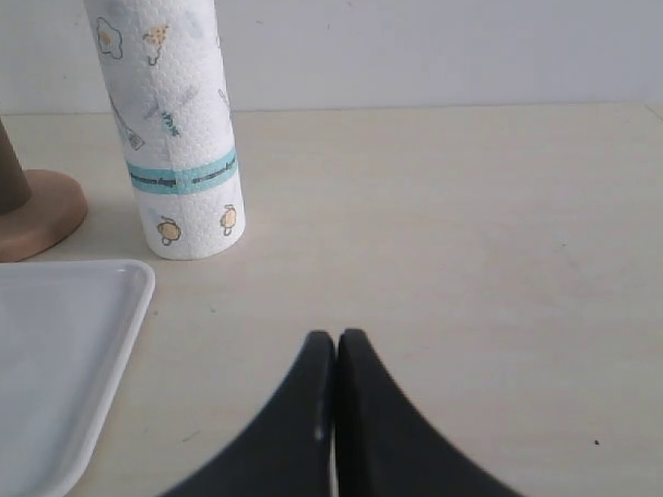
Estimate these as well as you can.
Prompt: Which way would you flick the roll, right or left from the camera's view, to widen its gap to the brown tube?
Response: right

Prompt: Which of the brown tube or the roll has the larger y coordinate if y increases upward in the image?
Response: the roll

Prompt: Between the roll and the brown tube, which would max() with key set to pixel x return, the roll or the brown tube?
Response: the roll

